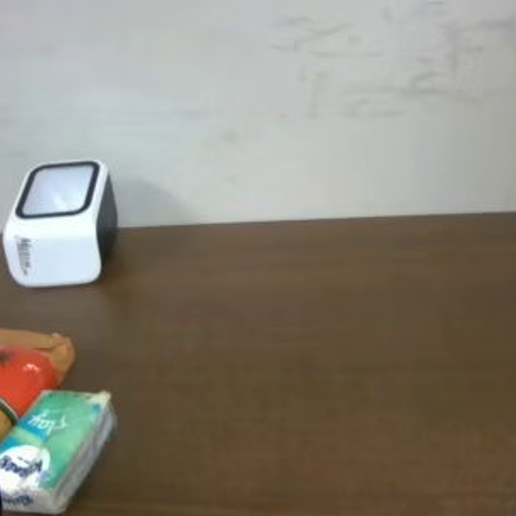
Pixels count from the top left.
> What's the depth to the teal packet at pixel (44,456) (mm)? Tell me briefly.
The teal packet at pixel (44,456) sits 299 millimetres from the camera.
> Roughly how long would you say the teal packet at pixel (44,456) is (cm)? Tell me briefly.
At its longest, the teal packet at pixel (44,456) measures roughly 8 centimetres.
